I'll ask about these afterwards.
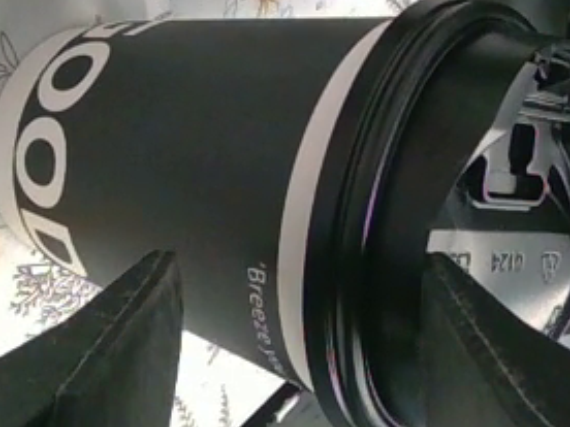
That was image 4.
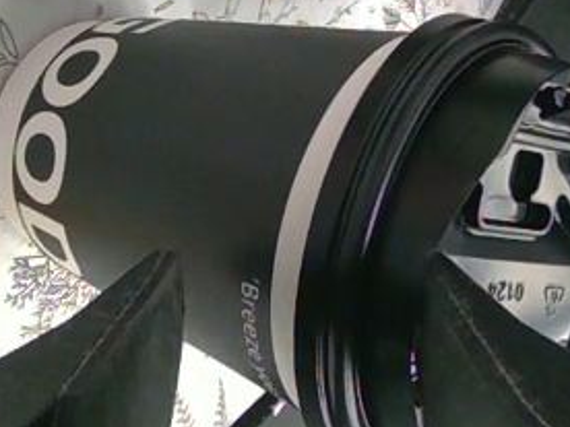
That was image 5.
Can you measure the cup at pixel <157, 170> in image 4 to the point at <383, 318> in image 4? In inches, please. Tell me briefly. I'd say 2.1 in.
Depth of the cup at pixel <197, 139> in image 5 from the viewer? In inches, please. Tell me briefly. I'd estimate 6.4 in.
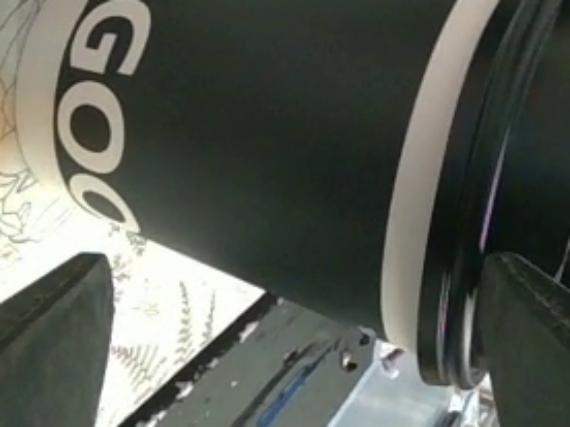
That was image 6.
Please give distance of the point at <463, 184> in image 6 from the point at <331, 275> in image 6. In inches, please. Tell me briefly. About 1.3 in.
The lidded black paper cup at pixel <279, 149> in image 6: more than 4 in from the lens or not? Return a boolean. True
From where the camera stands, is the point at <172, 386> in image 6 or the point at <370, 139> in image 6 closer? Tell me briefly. It's the point at <370, 139> in image 6.
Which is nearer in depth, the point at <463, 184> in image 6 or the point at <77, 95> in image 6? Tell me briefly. The closer one is the point at <463, 184> in image 6.
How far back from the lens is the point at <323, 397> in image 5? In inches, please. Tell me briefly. About 5.9 in.
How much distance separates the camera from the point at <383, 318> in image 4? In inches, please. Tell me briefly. Close to 5.7 in.
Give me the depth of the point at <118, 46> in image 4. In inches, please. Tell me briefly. Roughly 7.6 in.
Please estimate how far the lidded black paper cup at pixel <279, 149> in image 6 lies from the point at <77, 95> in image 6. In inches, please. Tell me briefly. Just about 2.0 in.
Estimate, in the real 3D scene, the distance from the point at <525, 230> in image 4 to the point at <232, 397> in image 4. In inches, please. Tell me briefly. They're about 6.8 in apart.
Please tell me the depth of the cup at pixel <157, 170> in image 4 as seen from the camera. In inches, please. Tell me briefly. Roughly 6.7 in from the viewpoint.
